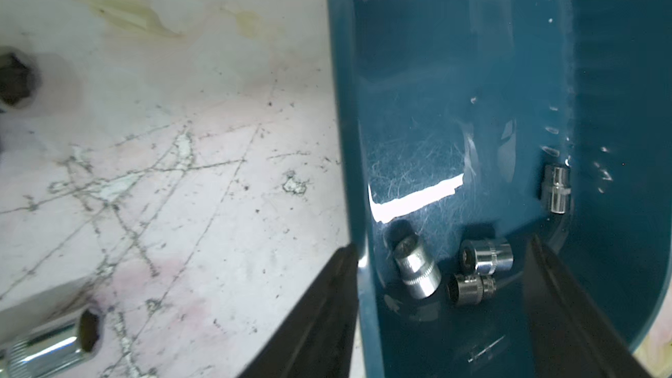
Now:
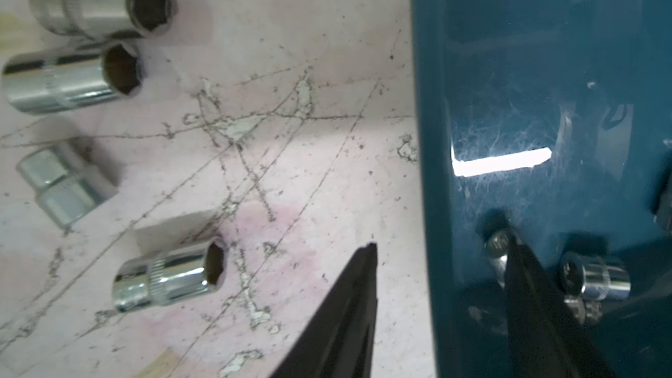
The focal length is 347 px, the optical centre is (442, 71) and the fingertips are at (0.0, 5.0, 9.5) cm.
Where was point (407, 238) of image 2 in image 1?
[299, 267]
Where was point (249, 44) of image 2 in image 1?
[123, 107]
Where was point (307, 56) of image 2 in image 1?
[185, 111]
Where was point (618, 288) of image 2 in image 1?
[504, 261]
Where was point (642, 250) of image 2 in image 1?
[526, 228]
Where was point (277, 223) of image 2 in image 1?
[161, 277]
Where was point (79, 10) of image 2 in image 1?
out of view
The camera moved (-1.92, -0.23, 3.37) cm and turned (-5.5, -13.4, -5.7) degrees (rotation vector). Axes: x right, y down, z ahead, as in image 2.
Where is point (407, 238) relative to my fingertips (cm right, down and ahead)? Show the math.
Same point in image 1: (299, 267)
Lens distortion: small
Corrected for the turn = (299, 267) rotated by (5.5, 13.4, 5.7) degrees = (376, 204)
Shift in y = 204 − 238 = -34 px
Pixels from centre = 204 − 71 = 133 px
Depth = (focal length × move down − pixels from centre × move ahead) / shift = (347 × (-0.23) − 133 × 3.37) / (-34) = (-79.81 − 448.21) / (-34) = -528.02 / (-34) = 15.5 cm
Right of the camera ≈ -1.6 cm
Down from the camera ≈ 7.0 cm
From the fingertips = (right, down, depth) − fingertips = (-1.6, 7.0, 15.5) − (0.0, 5.0, 9.5) = (-1.6, 2.0, 6.0) cm
Would the fingertips close on that exact spot? no
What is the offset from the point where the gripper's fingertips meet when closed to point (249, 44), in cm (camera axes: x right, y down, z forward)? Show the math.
Same point in image 1: (123, 107)
Lens distortion: small
Corrected for the turn = (123, 107) rotated by (5.5, 13.4, 5.7) degrees = (248, 47)
Shift in y = 47 − 44 = 3 px, too small to triangulate
Estimated depth ≈ 12.1 cm
Right of the camera = (x − centre x) × depth / focal length = (249 − 442) × 12.1 / 347 = -6.7 cm
Down from the camera = (y − centre y) × depth / focal length = (44 − 71) × 12.1 / 347 = -0.9 cm
From the fingertips = (right, down, depth) − fingertips = (-6.7, -0.9, 12.1) − (0.0, 5.0, 9.5) = (-6.7, -5.9, 2.6) cm
Would the fingertips close on that exact spot? no
